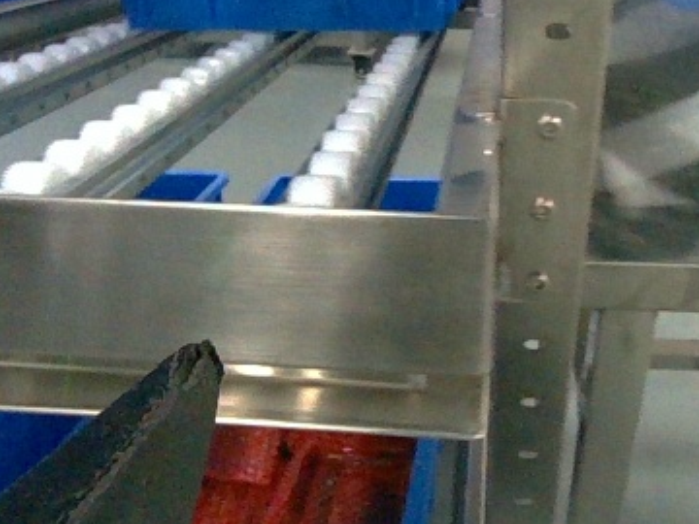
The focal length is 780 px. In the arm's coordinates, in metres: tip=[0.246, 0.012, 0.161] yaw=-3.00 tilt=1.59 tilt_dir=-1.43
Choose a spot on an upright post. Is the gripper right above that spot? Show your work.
Upright post: pixel (554, 202)
Going straight down, the gripper lands: below the picture
Gap right in the picture ≈ 0.038 m
Gap up in the picture ≈ 0.282 m
Picture right, in the arm's axes = (cos(yaw), sin(yaw)) = (cos(-3.00), sin(-3.00)) = (-0.990, -0.141)
Picture up, in the arm's axes = (-sin(yaw), cos(yaw)) = (0.141, -0.990)
Move = gap right * picture right + gap up * picture up = 0.038 * (-0.990, -0.141) + 0.282 * (0.141, -0.990) = (0.002, -0.285) m
Goal = tip + move = (0.246, 0.012) + (0.002, -0.285) = (0.248, -0.273) m
Length of the move = sqrt(0.002^2 + (-0.285)^2) = 0.285 m
Lined up (within 0.02 m)? 0.285 >= 0.02, so no
